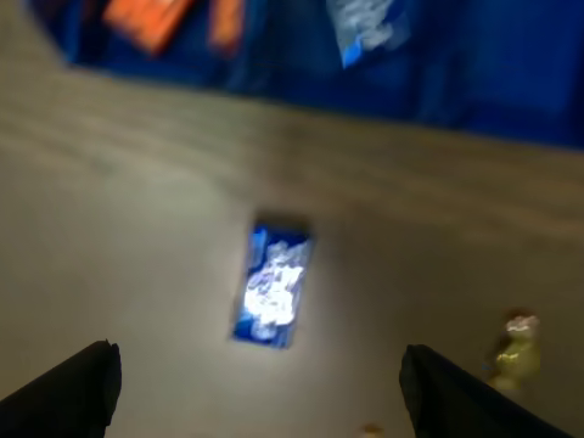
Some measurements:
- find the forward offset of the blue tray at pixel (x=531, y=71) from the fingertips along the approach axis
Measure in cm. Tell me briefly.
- Around 18.2 cm forward.
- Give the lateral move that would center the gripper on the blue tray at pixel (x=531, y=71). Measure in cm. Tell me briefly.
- Around 15.5 cm right.
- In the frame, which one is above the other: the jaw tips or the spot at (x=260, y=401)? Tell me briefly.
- The jaw tips appear above the spot at (x=260, y=401) in the frame.
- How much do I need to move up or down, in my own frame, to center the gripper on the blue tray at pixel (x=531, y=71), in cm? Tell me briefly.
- Target offset 4.2 cm up.
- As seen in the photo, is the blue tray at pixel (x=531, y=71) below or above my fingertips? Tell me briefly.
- In the photo, the blue tray at pixel (x=531, y=71) is above the fingertips.
